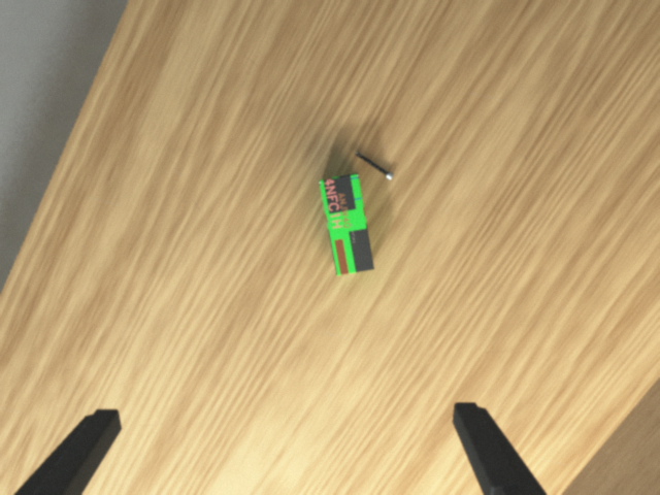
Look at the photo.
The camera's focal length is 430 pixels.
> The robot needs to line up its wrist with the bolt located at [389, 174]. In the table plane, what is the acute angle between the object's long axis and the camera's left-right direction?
33 deg
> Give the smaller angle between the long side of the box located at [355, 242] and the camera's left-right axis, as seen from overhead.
79 deg
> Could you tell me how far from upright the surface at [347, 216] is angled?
90 deg
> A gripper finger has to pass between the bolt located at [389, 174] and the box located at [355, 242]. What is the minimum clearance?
0.009m
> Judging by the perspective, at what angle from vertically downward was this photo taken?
11 deg
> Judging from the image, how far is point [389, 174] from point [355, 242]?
0.058m
